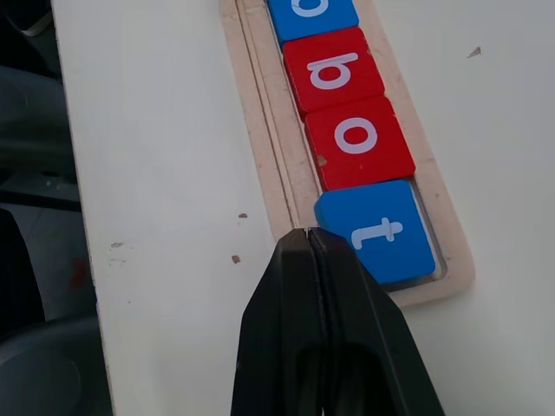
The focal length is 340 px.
Between the spot at pixel [420, 211] and the spot at pixel [82, 109], the one more in the foreground is the spot at pixel [420, 211].
Depth-wise, the spot at pixel [268, 79] exceeds the spot at pixel [394, 243] by 0.025m.
The nearer to the camera, of the spot at pixel [443, 139] and the spot at pixel [517, 372], is the spot at pixel [517, 372].
The spot at pixel [517, 372] lies at a distance from the spot at pixel [394, 243] of about 0.059m.
Measured from the camera, the spot at pixel [470, 170] is 0.125m away.
distance from the spot at pixel [443, 139] to the spot at pixel [470, 170] is roughly 0.015m
